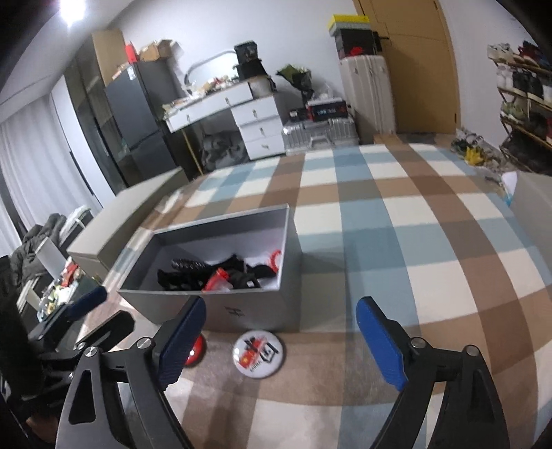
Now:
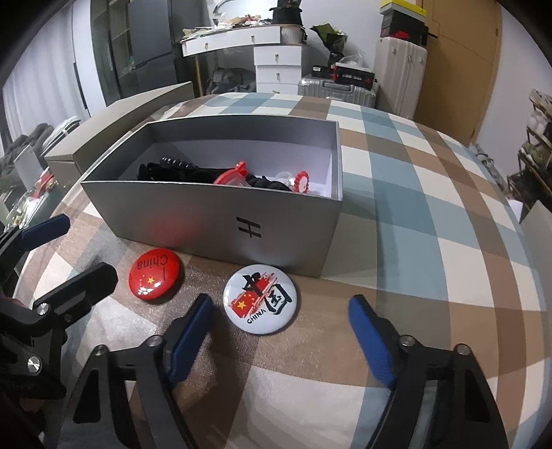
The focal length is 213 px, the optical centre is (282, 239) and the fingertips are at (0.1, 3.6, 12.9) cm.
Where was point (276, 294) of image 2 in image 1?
[267, 349]
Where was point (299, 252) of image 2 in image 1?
[277, 320]
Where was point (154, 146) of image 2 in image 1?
[164, 249]
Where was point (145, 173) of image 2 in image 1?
[163, 278]
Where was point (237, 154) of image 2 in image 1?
[228, 246]
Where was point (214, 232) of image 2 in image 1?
[217, 317]
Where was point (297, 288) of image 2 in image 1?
[283, 342]
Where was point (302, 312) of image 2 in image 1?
[288, 358]
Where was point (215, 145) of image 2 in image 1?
[209, 243]
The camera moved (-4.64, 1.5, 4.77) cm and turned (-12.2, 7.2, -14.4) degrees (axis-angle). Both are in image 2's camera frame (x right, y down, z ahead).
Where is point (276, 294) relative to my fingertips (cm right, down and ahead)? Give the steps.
Match in image 1: (267, 349)
Lens distortion: too large to triangulate
Depth by eye ≈ 12.0 cm
Right of the camera = (x - centre x) * depth / focal length = (276 - 282) * 12.0 / 213 = -0.3 cm
Down from the camera = (y - centre y) * depth / focal length = (294 - 239) * 12.0 / 213 = 3.1 cm
Offset = (right, down, depth) - fingertips = (-0.3, 3.1, 12.0) - (0.1, 3.6, 12.9) = (-0.4, -0.5, -0.9) cm
Between the fingers? yes
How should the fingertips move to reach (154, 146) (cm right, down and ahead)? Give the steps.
Match in image 1: (164, 249)
Lens distortion: too large to triangulate
Depth by eye ≈ 17.7 cm
Right of the camera ≈ -13.3 cm
Down from the camera ≈ -9.7 cm
Offset = (right, down, depth) - fingertips = (-13.3, -9.7, 17.7) - (0.1, 3.6, 12.9) = (-13.4, -13.3, 4.8) cm
Between the fingers? no
